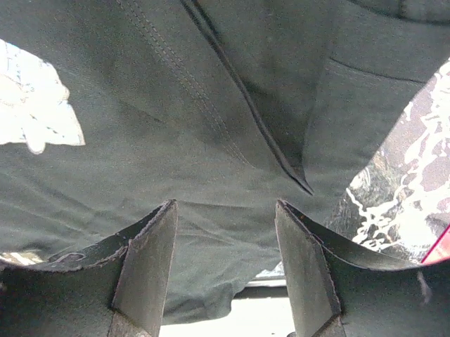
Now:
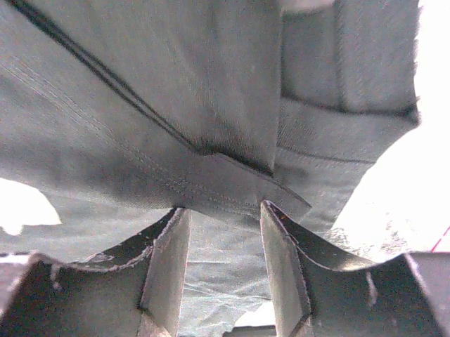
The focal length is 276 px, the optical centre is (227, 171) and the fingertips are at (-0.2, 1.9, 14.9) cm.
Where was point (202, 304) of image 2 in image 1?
[218, 257]
